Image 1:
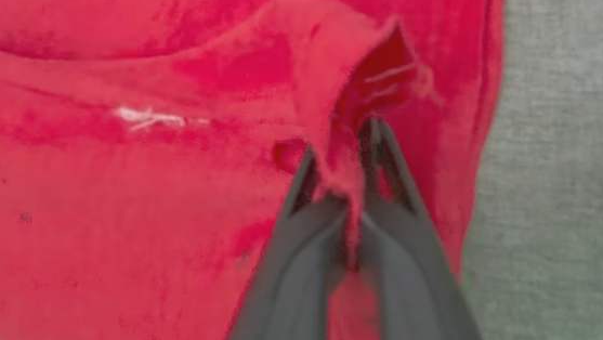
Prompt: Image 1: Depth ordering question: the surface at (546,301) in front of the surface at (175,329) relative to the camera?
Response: yes

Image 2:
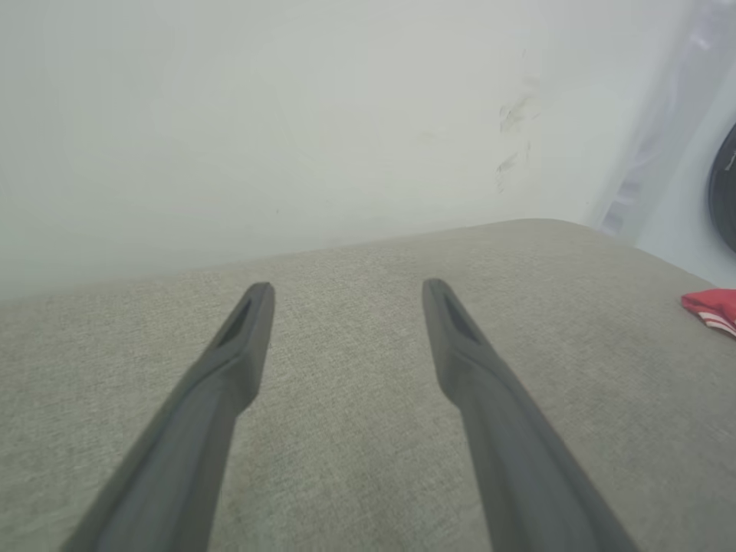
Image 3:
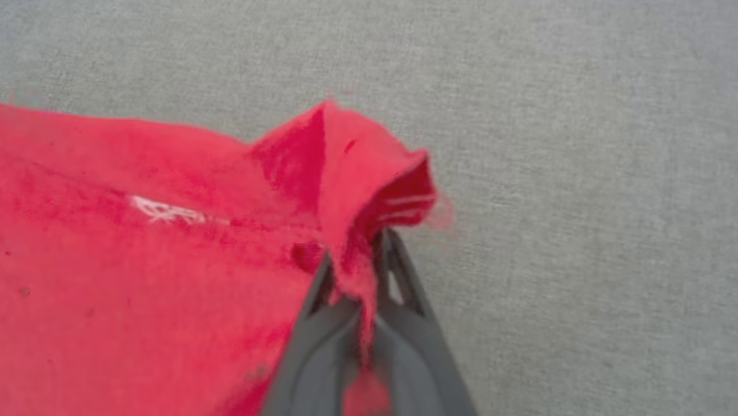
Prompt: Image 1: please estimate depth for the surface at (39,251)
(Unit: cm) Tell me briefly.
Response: 16.3 cm or so.

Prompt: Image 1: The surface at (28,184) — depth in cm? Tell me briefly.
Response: Roughly 16.2 cm from the viewpoint.

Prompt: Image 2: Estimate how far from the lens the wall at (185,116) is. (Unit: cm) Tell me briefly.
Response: Depth: 39.1 cm.

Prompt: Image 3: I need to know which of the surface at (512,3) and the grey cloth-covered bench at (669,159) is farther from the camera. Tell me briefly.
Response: The surface at (512,3) is farther.

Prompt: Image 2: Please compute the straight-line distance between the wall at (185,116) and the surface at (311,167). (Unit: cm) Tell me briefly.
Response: 16.2 cm

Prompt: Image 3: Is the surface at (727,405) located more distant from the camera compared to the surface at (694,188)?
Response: no

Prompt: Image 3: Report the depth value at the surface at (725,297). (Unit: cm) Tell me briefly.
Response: Around 21.4 cm.

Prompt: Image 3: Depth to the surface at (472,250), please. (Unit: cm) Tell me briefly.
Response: I'd say 23.3 cm.

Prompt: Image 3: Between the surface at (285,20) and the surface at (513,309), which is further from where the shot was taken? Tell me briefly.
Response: That would be the surface at (285,20).

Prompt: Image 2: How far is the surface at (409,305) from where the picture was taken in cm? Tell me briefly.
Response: About 28.1 cm.

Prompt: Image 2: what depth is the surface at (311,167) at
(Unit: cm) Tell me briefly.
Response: Its depth is about 49.9 cm.

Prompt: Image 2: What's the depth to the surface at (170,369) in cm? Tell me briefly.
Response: Roughly 20.2 cm.

